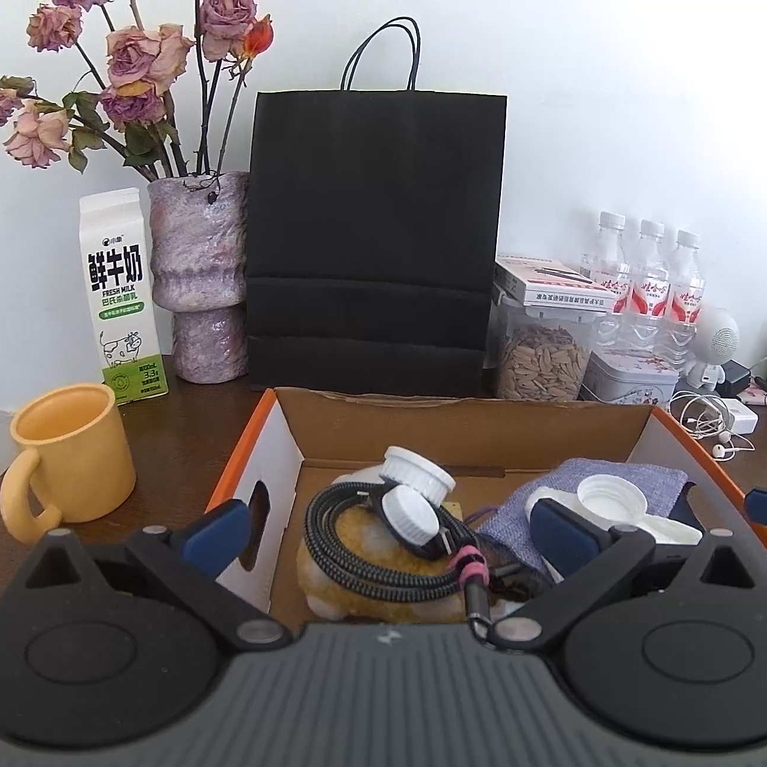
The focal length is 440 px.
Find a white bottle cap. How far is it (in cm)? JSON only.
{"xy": [404, 467], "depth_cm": 21.5}
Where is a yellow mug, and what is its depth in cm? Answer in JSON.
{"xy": [69, 438], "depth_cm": 24.1}
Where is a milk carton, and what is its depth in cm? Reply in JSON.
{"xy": [112, 219], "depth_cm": 35.9}
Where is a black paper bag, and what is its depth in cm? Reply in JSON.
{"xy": [374, 195], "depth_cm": 39.5}
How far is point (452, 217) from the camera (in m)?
0.394
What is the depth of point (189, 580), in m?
0.070
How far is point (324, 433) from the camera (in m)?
0.343
